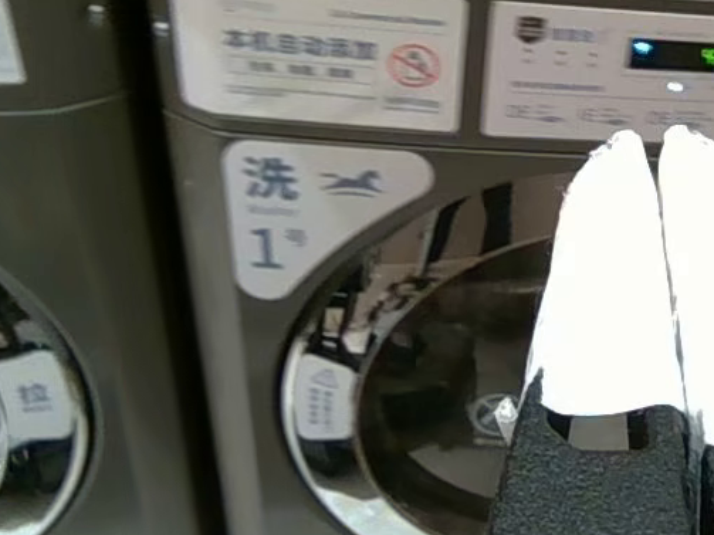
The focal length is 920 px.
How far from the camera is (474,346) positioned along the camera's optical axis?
813 mm

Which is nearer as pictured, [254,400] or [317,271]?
[317,271]

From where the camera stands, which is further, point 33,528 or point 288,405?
point 33,528

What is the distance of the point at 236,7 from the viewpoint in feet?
2.038

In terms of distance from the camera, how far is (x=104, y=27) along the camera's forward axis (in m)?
0.689

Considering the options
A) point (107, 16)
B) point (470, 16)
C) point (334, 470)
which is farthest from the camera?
point (334, 470)

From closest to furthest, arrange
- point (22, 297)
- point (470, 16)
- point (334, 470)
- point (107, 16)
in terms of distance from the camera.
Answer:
point (470, 16), point (107, 16), point (22, 297), point (334, 470)

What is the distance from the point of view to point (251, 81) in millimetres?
656

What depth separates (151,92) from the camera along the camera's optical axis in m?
0.747

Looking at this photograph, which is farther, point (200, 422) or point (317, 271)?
point (200, 422)

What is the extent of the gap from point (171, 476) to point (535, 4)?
2.033ft

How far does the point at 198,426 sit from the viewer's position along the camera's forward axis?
0.977 metres

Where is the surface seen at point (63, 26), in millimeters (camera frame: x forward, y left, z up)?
(673, 192, 164)

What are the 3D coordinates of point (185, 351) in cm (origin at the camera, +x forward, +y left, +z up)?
(91.3, 15.0, -7.5)

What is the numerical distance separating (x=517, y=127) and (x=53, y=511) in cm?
60.7

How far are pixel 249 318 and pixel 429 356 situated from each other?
154 mm

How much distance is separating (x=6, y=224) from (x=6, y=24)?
0.169 metres

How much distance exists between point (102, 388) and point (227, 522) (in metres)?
0.228

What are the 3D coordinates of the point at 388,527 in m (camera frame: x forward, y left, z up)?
(0.958, -0.035, -0.258)

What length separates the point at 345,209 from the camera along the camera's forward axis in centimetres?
71.4

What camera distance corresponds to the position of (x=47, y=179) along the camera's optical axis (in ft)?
2.442

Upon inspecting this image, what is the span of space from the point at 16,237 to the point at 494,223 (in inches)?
14.28

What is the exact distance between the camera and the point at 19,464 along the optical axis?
935 mm
